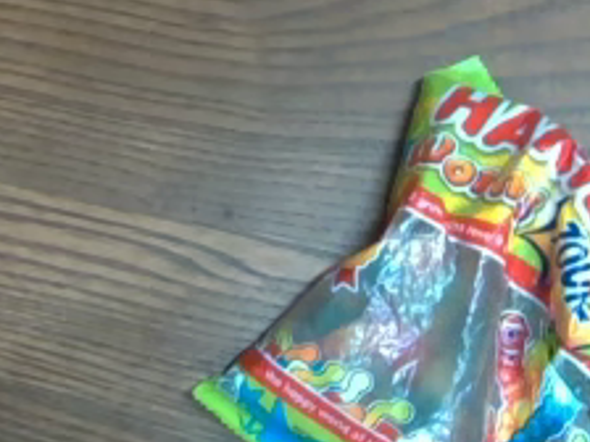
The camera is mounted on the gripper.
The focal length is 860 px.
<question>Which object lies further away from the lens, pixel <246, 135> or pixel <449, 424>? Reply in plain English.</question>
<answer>Pixel <246, 135>, it's more distant.</answer>
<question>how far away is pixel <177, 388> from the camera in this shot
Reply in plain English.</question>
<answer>Close to 31.1 cm.</answer>
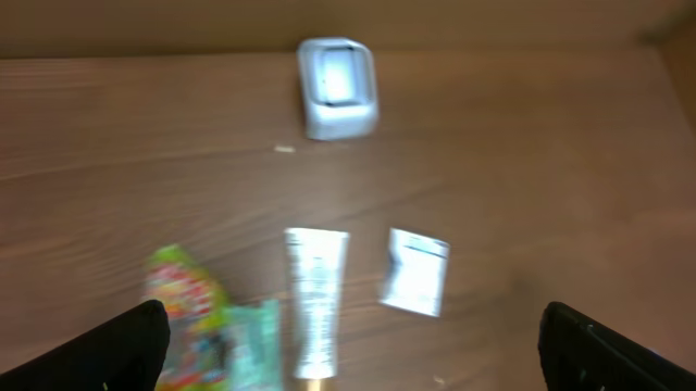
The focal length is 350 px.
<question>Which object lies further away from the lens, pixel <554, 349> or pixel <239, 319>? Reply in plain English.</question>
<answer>Pixel <239, 319>, it's more distant.</answer>
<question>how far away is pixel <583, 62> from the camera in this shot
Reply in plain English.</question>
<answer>Close to 72.8 cm.</answer>
